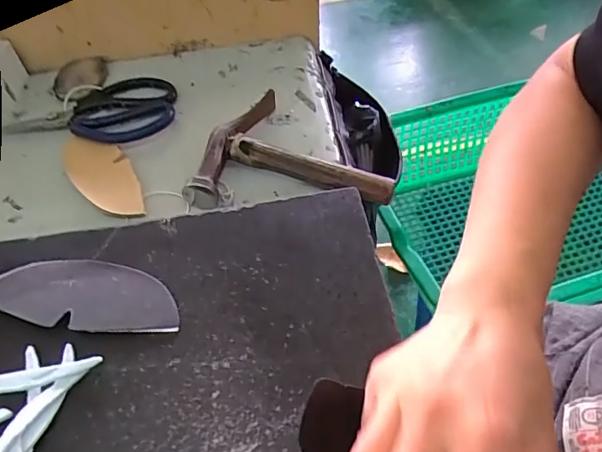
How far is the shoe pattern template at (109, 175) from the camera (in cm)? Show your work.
Opposite edges: (71, 136), (141, 215)
Physical size ~ 9.6 cm
Apparent size = sqrt((141 - 71)**2 + (215 - 136)**2) = 106 px
Focal length ~ 490 px
Distance from the camera = focal length * physical size / apparent size = 490 * 9.6 / 106 = 44.4 cm
